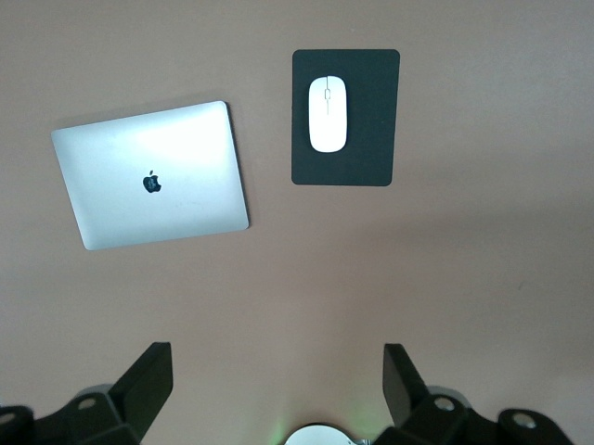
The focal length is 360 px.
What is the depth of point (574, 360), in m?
0.645
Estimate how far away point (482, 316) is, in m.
0.636
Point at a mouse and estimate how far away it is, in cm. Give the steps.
Position in the image: (327, 90)
Edges: (327, 76), (327, 152)
Size in pixels = 152 - 76 = 76 px
True size ~ 11.4 cm
Depth = focal length * true size / size in pixels = 360 * 11.4 / 76 = 54.0 cm
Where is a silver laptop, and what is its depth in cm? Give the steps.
Position in the image: (153, 176)
Edges: (139, 116), (161, 240)
Size in pixels = sqrt((161 - 139)**2 + (240 - 116)**2) = 126 px
True size ~ 21.1 cm
Depth = focal length * true size / size in pixels = 360 * 21.1 / 126 = 60.3 cm
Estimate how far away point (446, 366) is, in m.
0.663
